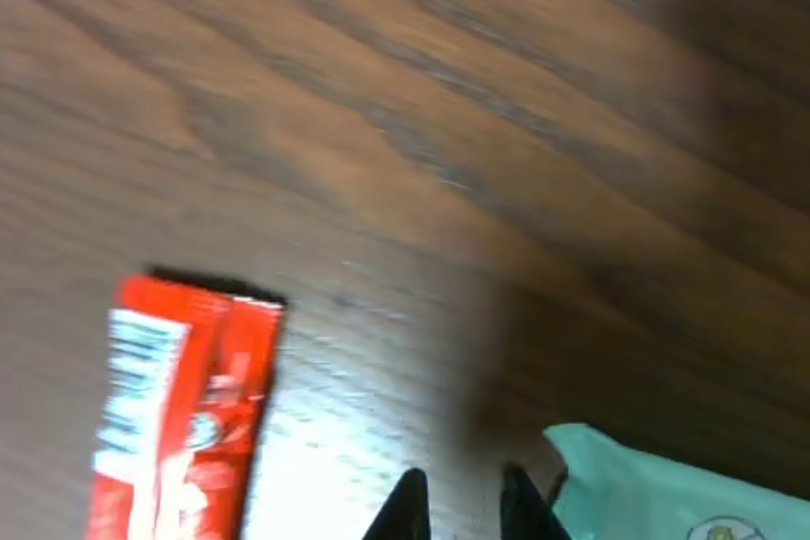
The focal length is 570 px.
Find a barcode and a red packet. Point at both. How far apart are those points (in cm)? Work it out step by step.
Barcode: at (146, 337), depth ≈ 11.8 cm
Red packet: at (192, 335), depth ≈ 11.7 cm
Gap in the image plane ≈ 1.0 cm
Depth gap = 11.8 - 11.7 = 0.1 cm
Distance = √(gap in the image plane² + depth gap²) = √(1.0² + 0.1²) = 1.0 cm
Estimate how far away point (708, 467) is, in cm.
11.6
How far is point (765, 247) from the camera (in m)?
0.113
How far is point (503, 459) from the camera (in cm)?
12.0
